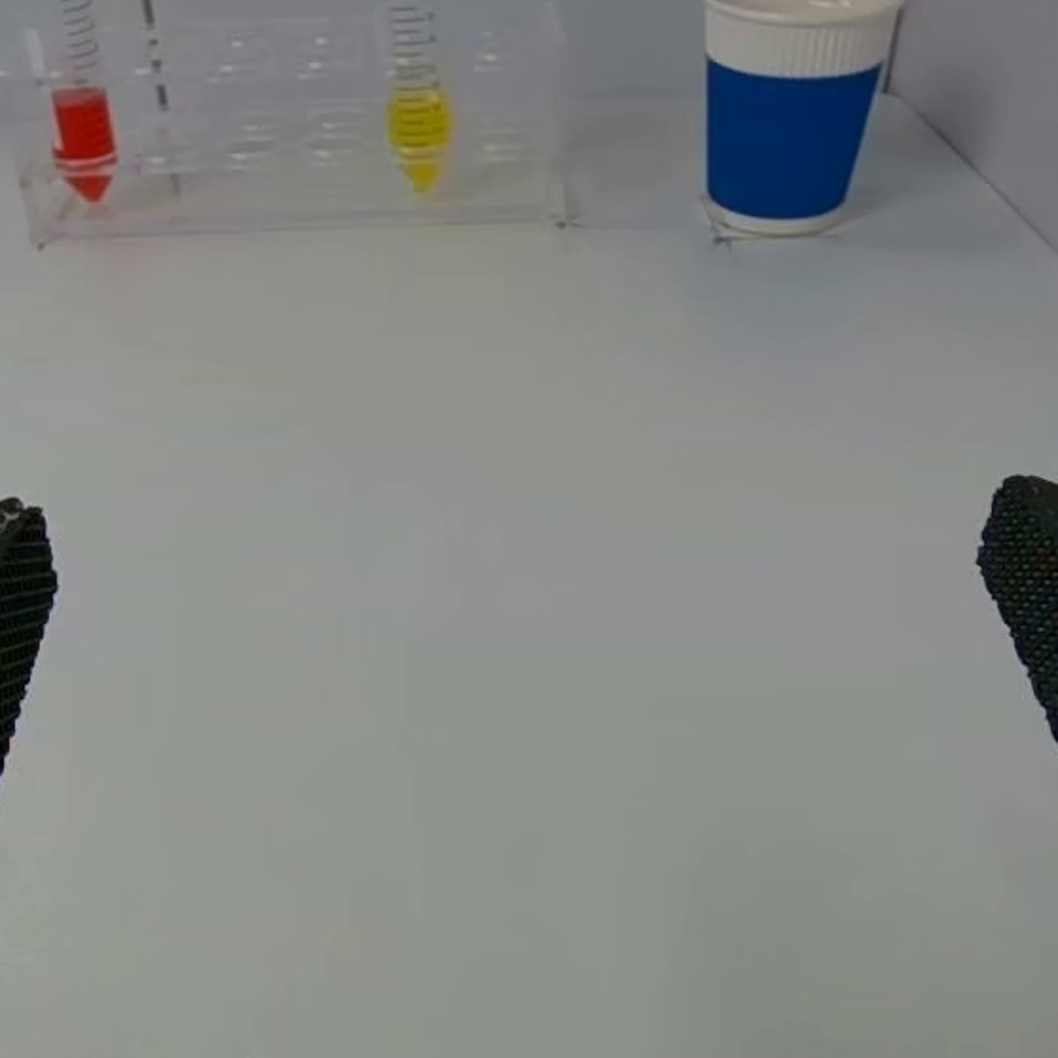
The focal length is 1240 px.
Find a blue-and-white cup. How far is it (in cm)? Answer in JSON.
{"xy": [797, 19], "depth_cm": 45.8}
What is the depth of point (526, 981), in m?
0.245
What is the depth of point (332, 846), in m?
0.274
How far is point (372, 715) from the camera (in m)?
0.307
